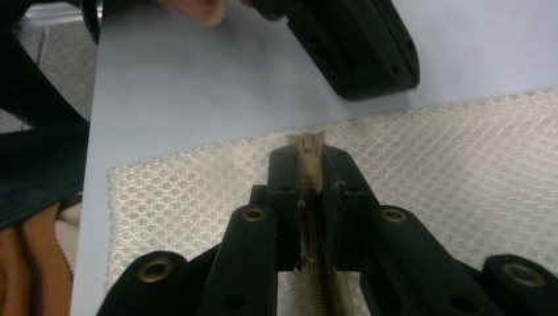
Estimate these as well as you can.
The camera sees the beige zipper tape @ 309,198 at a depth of 9 cm.
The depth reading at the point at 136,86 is 14 cm.
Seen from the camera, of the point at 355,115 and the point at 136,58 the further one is the point at 136,58.
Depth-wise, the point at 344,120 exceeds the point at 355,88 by 4 cm.
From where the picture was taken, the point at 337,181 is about 7 cm away.
